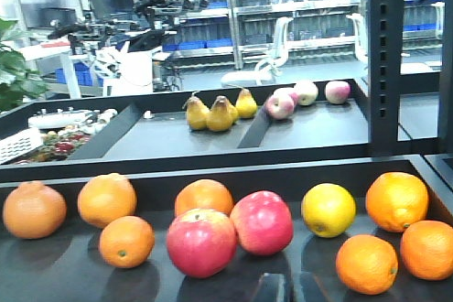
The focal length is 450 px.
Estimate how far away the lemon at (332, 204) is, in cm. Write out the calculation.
Real span: about 8.3 cm
Edge pixels: (309, 228), (347, 190)
Span in pixels = sqrt((347 - 309)^2 + (228 - 190)^2) = 54 px
Distance from the camera = focal length * real span / span in pixels = 450 * 8.3 / 54 = 69.2 cm
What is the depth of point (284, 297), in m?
0.10
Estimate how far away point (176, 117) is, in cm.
154.4
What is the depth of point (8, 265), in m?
0.71
